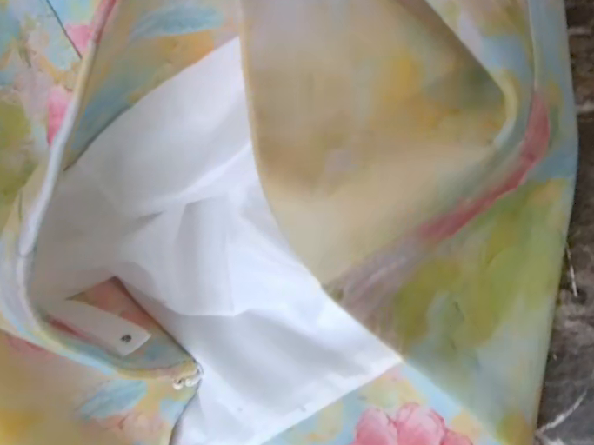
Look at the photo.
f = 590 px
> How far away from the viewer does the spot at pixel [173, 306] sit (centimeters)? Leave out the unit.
22.7
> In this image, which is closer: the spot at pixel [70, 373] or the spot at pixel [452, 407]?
spot at pixel [452, 407]
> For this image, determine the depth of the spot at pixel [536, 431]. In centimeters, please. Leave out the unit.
16.7
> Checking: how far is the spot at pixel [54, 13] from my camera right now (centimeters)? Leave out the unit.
25.5
